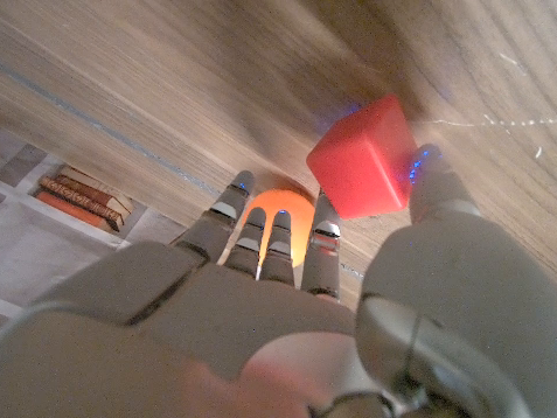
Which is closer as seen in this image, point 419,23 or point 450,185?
point 450,185

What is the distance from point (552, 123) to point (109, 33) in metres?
0.266

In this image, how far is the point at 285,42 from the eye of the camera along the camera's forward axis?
0.460ft

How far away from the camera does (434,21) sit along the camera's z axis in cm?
10.1

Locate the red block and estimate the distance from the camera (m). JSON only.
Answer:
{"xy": [363, 157], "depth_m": 0.111}

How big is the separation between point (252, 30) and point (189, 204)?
1.069ft

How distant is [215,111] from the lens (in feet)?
0.704

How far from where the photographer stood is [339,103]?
0.154 m

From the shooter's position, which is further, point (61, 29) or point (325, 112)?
point (61, 29)

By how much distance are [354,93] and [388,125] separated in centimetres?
4.0

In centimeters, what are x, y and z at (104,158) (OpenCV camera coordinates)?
(-24.4, -6.6, 41.9)

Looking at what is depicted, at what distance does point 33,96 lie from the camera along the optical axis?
0.344 m

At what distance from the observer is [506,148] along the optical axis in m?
0.125

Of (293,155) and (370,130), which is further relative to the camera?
(293,155)

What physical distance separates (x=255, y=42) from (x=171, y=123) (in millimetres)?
137

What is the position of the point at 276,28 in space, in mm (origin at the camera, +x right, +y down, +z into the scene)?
(0, -84, 137)

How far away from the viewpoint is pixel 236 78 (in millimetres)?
176

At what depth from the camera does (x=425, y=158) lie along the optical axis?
110 mm
